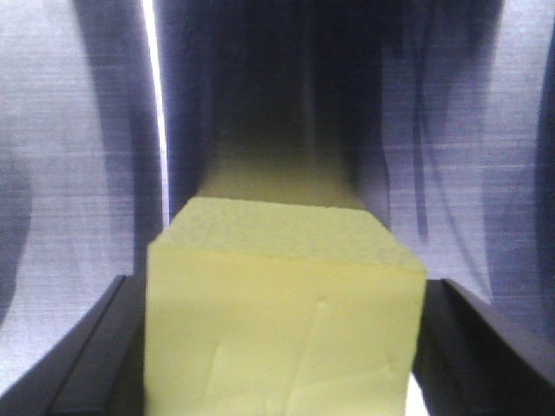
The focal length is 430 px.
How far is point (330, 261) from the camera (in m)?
0.09
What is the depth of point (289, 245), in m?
0.10
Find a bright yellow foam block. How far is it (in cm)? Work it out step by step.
Pixel: (284, 307)
Endpoints: (147, 306), (421, 306)
Span in pixels = 421 − 147 = 274 px
True span ≈ 5.4 cm
Depth = focal length × true span ÷ span in pixels = 430 × 5.4 ÷ 274 = 8.5 cm
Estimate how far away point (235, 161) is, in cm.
13.8
